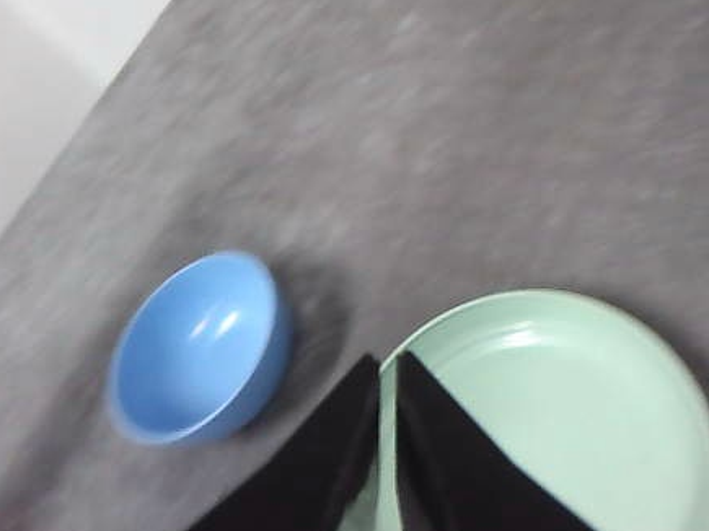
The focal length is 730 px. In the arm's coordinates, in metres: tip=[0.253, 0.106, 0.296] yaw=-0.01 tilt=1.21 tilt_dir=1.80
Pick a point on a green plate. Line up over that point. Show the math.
Green plate: pixel (566, 424)
Where the gripper would land: below the image
Gap right in the image ~ -0.047 m
Gap up in the image ~ 0.124 m
Image right, in the arm's axes = (cos(yaw), sin(yaw)) = (cos(-0.01), sin(-0.01)) = (1.000, -0.010)
Image up, in the arm's axes = (-sin(yaw), cos(yaw)) = (0.010, 1.000)
Move = gap right * image right + gap up * image up = -0.047 * (1.000, -0.010) + 0.124 * (0.010, 1.000) = (-0.046, 0.124) m
Goal = tip + move = (0.253, 0.106) + (-0.046, 0.124) = (0.207, 0.230) m
Length of the move = sqrt((-0.046)**2 + 0.124**2) = 0.132 m
Lined up before the move (within 0.02 m)? 0.132 >= 0.02, so no
